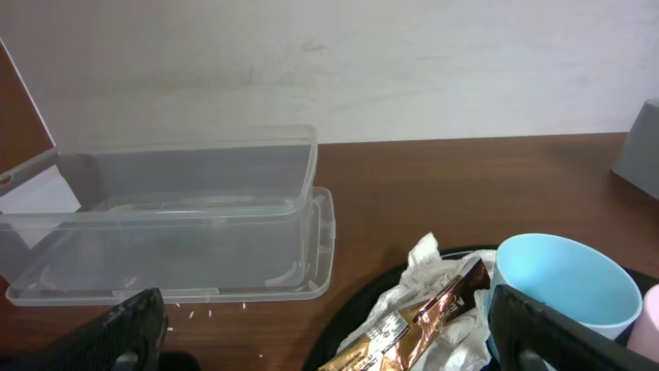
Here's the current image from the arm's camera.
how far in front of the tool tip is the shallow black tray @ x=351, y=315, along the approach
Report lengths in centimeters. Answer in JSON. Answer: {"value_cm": 13.1}
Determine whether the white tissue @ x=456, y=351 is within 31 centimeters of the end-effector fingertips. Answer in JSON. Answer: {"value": true}
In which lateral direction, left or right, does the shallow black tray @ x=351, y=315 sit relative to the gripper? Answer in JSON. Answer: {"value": "right"}
